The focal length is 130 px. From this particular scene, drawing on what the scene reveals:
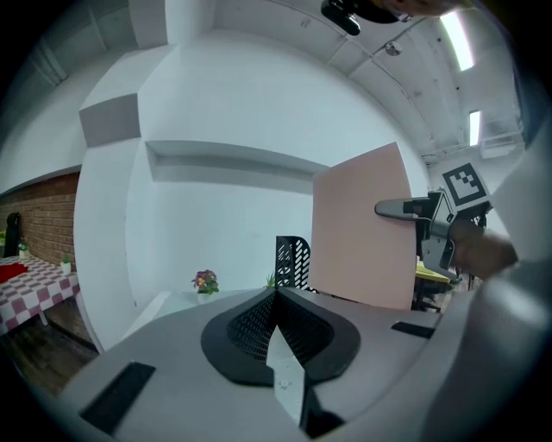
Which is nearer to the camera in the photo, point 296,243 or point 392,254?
point 392,254

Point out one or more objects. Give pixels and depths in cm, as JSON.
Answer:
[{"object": "file holder", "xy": [293, 261], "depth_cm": 48.3}, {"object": "folder", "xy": [362, 229], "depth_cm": 23.7}]

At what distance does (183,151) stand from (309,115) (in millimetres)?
812

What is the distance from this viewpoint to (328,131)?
774mm

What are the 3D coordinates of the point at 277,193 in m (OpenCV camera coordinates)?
(0.008, -0.175, 0.792)

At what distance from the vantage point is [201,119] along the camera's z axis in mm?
489

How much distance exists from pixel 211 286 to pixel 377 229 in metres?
0.584

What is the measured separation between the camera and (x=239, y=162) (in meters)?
0.707

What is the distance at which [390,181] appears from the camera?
0.195 metres

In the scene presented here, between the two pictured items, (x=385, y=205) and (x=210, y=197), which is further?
(x=210, y=197)

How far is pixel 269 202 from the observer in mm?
773

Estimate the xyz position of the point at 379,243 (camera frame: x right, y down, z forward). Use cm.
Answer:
(19.6, 4.1, 20.6)

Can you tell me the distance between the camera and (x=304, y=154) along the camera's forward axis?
0.689 m

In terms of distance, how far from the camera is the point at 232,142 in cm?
54.8

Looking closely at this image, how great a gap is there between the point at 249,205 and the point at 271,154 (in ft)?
1.013

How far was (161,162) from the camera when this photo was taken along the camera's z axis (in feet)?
1.807

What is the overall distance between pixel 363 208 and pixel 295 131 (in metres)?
0.670

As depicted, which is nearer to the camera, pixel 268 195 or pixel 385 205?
pixel 385 205
